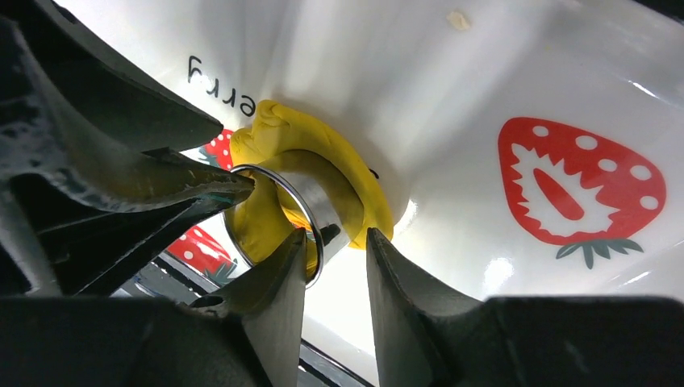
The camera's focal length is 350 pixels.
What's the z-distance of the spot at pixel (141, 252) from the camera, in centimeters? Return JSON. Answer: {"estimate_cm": 12.4}
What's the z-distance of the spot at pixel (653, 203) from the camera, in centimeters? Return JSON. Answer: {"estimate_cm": 11.5}
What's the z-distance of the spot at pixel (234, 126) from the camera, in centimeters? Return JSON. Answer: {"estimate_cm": 17.9}
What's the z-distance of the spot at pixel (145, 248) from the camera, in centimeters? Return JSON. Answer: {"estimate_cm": 12.5}
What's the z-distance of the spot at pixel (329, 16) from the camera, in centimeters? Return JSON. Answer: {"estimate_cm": 12.6}
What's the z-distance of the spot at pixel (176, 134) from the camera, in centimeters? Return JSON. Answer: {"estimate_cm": 14.2}
